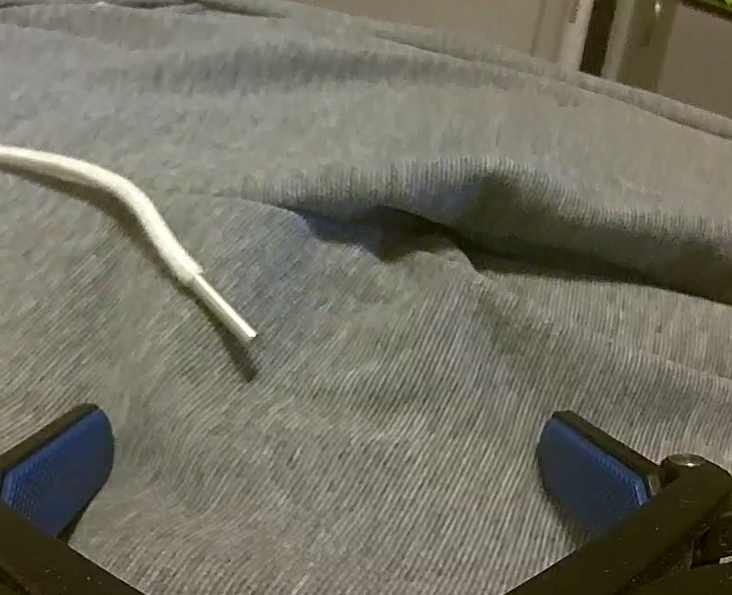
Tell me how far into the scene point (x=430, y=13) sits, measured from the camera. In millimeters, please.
approx. 1696 millimeters
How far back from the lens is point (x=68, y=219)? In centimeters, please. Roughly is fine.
approx. 18 centimeters
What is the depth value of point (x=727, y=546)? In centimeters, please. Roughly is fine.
approx. 9 centimeters
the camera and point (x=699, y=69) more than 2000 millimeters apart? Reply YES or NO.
NO
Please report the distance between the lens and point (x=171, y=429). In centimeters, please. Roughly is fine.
approx. 14 centimeters
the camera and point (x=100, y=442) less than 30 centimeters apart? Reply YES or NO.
YES
